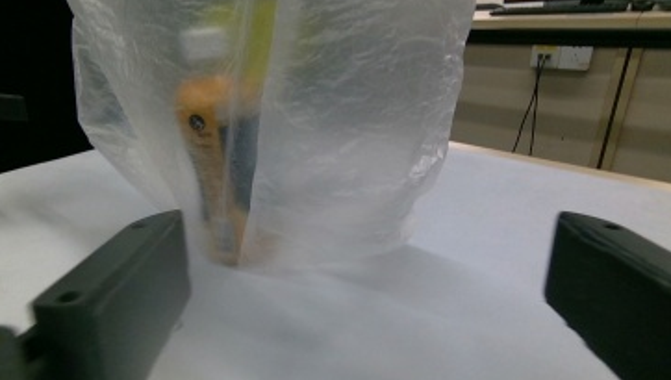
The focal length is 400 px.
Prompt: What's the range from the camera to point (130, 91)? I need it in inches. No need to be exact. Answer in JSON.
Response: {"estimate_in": 11}

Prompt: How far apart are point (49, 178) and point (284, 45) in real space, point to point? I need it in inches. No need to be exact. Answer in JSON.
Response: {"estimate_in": 18}

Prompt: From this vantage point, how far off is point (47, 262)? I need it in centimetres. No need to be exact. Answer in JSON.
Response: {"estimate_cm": 32}

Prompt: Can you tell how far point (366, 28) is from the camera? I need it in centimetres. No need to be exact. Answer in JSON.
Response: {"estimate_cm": 17}

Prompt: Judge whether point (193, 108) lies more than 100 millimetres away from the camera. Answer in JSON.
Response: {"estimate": true}

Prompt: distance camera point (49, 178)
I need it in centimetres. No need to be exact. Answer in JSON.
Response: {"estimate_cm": 49}

